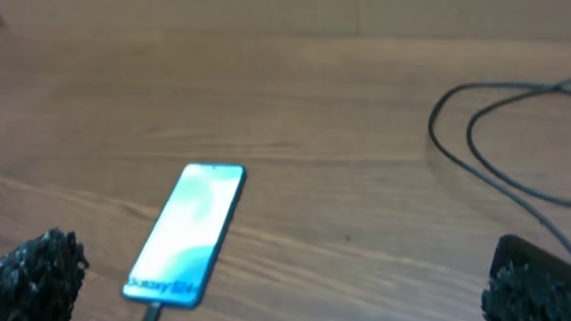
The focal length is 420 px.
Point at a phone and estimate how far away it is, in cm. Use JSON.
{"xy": [177, 259], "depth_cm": 38.7}
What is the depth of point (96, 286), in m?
0.386
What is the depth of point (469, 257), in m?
0.349
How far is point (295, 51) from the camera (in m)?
0.661
